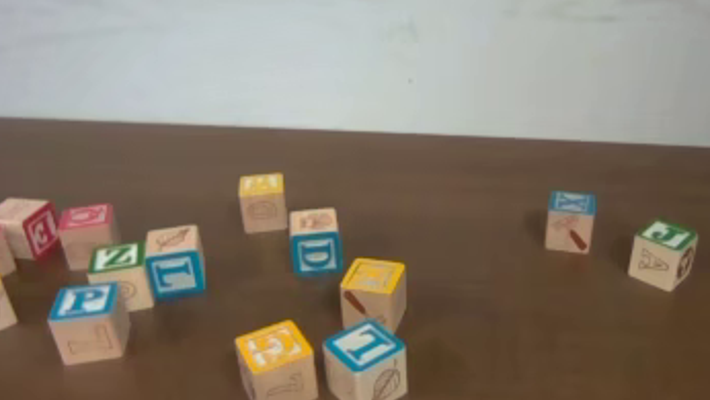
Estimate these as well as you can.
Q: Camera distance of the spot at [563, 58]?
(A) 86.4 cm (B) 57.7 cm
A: B
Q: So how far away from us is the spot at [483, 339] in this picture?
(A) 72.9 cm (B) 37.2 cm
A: B
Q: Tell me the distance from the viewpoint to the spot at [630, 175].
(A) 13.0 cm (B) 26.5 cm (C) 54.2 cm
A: C
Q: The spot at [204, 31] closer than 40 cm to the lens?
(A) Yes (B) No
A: B
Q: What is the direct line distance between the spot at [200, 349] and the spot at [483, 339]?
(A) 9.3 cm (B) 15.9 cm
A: B
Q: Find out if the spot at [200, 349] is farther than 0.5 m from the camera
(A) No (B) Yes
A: A
